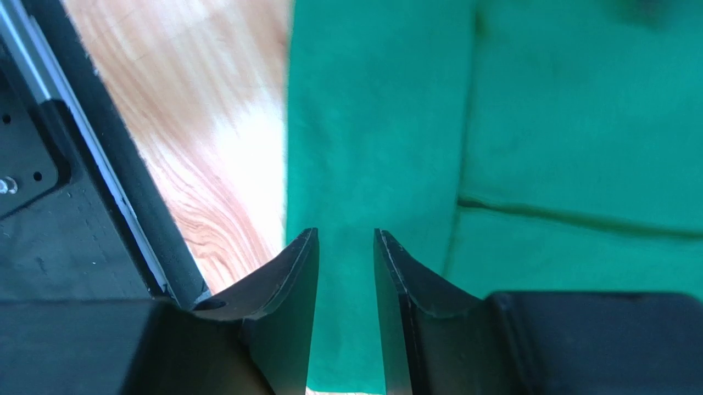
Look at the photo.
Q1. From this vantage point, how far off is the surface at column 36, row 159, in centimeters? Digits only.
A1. 22.0

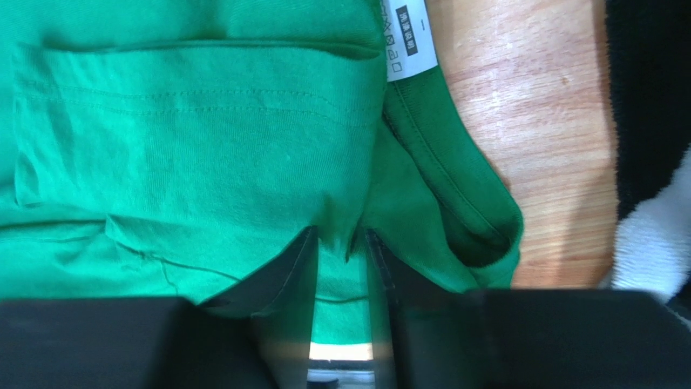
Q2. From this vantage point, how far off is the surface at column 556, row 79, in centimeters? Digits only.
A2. 12.3

